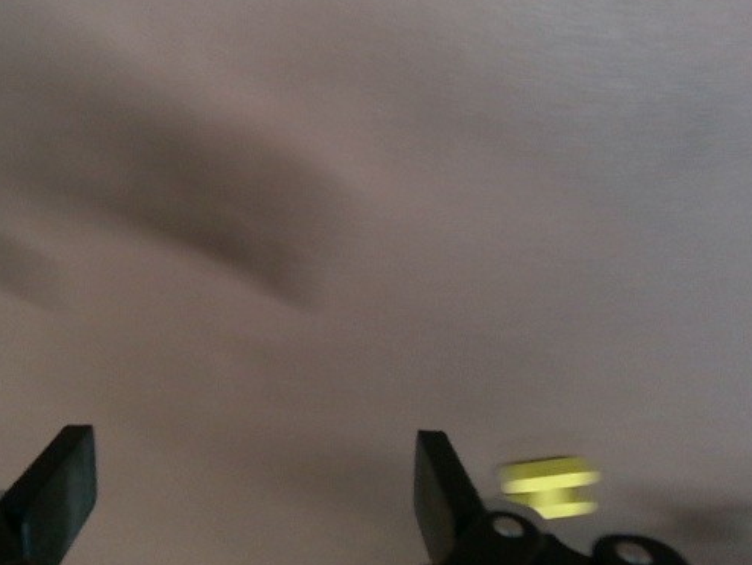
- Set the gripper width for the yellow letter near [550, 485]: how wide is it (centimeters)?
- 4.1 centimeters
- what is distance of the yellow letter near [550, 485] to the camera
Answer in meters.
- 0.248 meters
